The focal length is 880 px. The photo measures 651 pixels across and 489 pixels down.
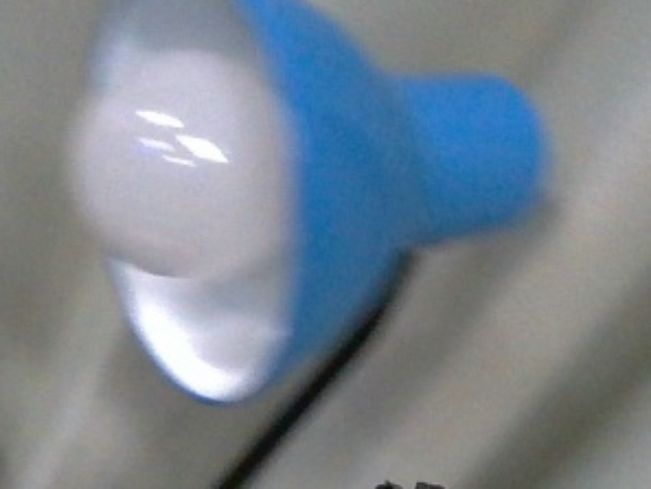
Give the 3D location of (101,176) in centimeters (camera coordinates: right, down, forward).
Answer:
(-5.6, -1.7, 21.9)

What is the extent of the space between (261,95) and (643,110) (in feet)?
0.503

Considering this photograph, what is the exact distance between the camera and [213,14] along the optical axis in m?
0.213

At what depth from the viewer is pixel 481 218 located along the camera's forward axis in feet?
0.855

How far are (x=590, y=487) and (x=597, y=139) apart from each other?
0.150 m

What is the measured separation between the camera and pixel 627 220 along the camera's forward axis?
0.307m

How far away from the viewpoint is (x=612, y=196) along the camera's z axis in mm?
306

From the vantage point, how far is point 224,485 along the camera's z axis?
1.129 ft

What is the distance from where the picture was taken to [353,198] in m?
0.194

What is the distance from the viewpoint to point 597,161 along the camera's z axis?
0.305 m

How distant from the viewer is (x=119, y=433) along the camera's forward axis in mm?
445

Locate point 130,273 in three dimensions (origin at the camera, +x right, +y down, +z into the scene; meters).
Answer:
(-0.058, 0.009, 0.259)

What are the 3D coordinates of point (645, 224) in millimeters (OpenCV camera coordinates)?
(111, -6, 306)

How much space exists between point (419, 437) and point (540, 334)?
0.233 ft

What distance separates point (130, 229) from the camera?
22.0 centimetres

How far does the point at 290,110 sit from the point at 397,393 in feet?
0.696

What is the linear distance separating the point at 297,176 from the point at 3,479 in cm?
41.5
